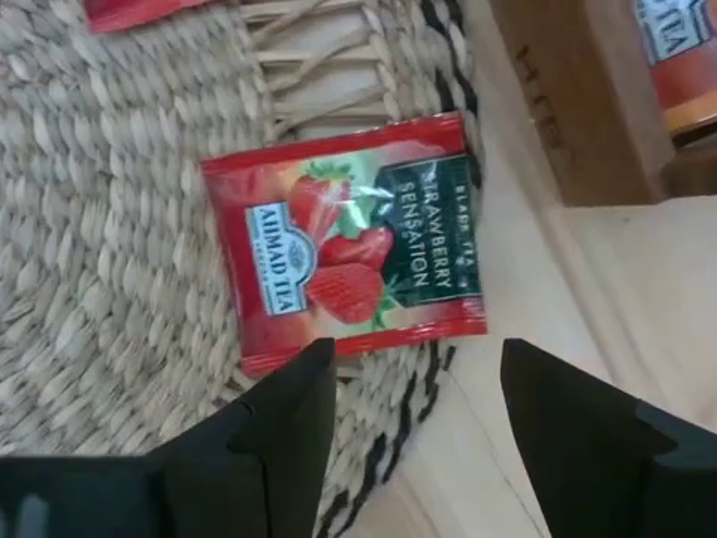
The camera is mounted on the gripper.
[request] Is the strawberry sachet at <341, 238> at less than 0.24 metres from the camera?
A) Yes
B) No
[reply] A
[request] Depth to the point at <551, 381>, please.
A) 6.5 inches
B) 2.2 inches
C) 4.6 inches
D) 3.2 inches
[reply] D
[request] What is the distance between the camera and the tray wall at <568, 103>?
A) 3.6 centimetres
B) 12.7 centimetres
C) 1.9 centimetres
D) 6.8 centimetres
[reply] B
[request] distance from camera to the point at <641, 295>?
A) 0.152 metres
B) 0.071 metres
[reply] A
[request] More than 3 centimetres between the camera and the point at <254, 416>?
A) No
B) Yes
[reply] B
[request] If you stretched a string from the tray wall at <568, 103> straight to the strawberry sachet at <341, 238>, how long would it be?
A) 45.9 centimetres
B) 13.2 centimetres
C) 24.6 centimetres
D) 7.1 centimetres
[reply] D
